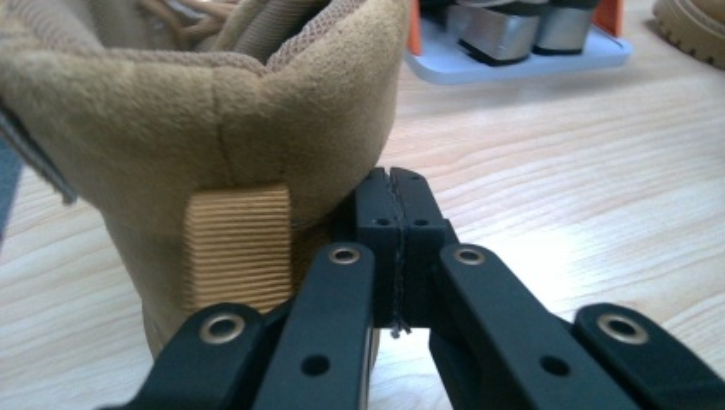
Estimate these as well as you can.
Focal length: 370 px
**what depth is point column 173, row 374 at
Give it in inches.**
about 2.0 inches

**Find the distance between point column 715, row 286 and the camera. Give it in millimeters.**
about 207 millimeters

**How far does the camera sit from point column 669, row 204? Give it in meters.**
about 0.247 meters

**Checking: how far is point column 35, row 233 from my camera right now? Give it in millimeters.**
about 191 millimeters

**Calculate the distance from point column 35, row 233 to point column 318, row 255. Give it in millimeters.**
about 197 millimeters

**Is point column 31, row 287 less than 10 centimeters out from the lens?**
no

